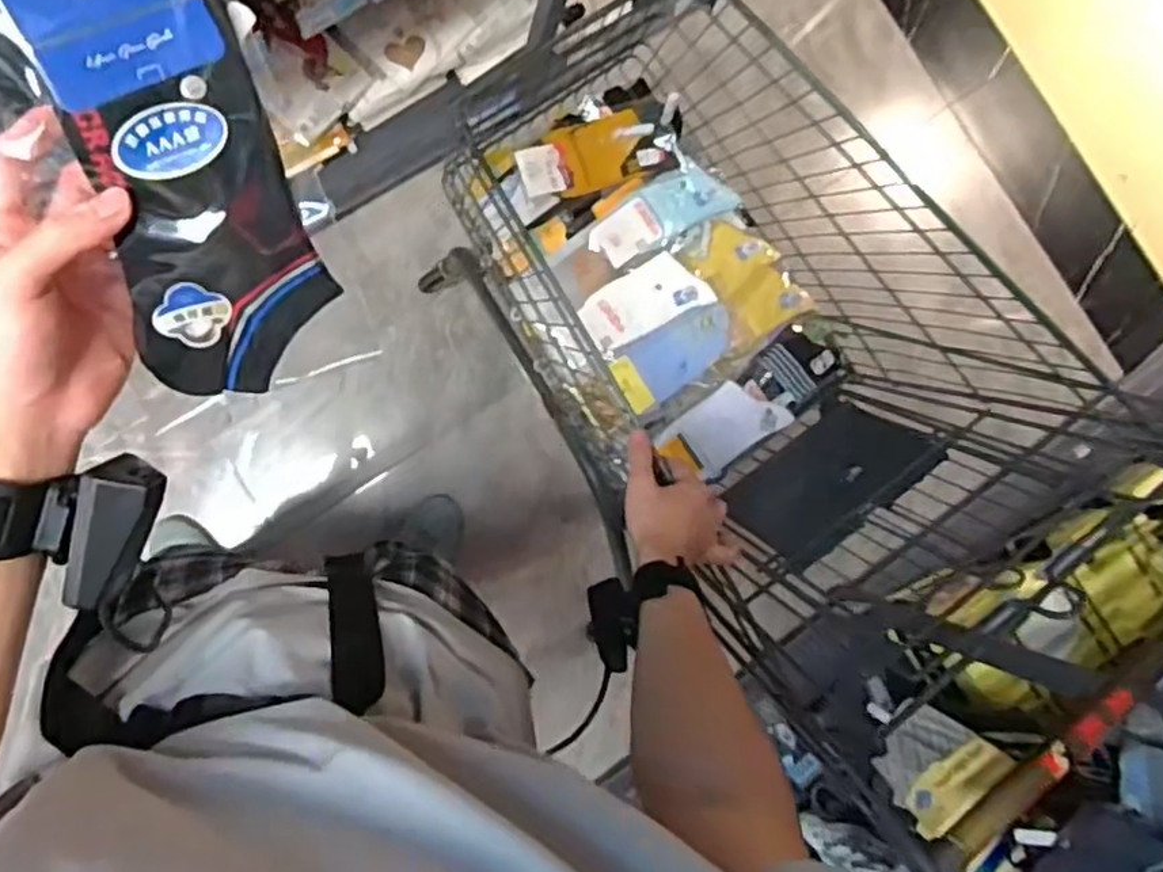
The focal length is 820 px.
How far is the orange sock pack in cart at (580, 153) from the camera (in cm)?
105.8
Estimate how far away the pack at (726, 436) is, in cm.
108.2
